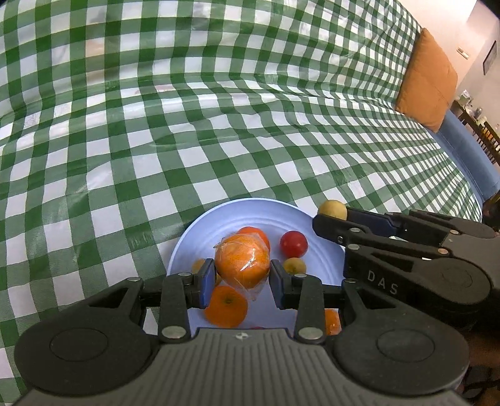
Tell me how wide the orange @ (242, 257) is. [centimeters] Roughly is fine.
3 centimeters
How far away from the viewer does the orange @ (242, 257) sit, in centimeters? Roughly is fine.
13 centimeters
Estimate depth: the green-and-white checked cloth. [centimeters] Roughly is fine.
26 centimeters
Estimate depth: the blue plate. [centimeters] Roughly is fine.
21 centimeters
